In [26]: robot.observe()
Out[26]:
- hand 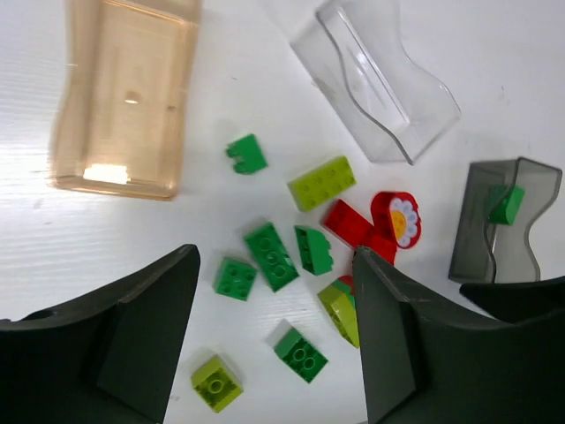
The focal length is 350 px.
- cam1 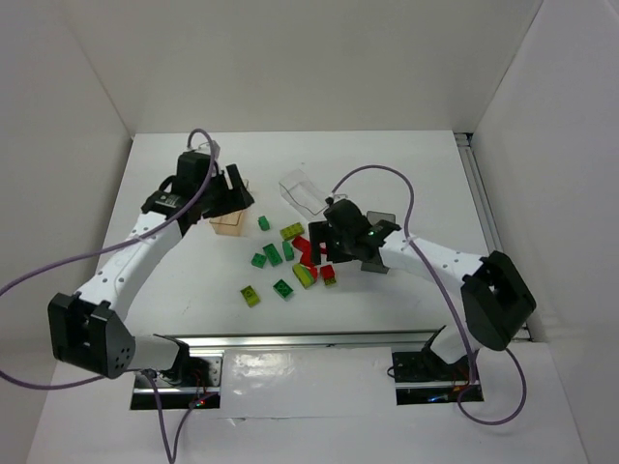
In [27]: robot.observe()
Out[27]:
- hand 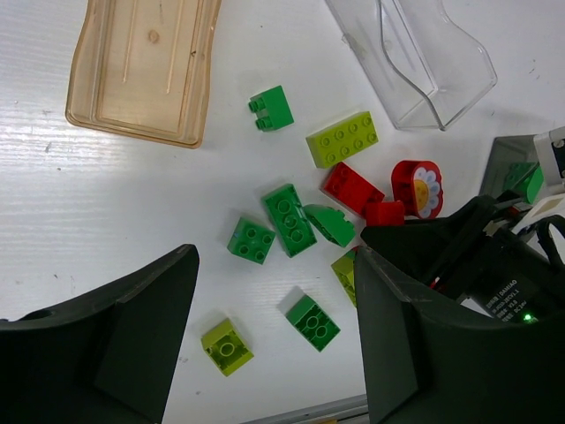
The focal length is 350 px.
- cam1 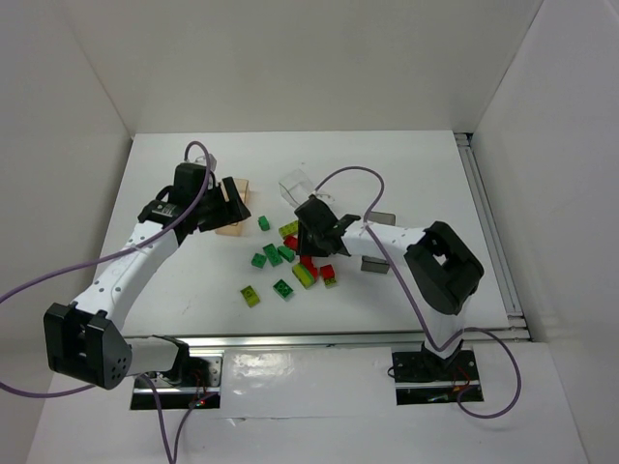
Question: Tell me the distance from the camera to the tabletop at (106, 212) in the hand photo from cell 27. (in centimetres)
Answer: It's roughly 27.5 cm from the lens.

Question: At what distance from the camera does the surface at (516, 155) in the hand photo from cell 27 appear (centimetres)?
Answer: Estimated at 43.7 cm.

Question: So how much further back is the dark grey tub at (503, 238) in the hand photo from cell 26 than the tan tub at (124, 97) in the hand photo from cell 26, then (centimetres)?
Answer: Roughly 16.8 cm.

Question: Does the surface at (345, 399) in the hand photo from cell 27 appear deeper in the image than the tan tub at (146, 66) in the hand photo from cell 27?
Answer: Yes

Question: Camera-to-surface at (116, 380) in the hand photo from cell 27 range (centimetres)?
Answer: Its depth is about 8.2 cm.

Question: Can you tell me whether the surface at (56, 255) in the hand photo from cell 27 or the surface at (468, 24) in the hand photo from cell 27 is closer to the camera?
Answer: Should be the surface at (56, 255) in the hand photo from cell 27.

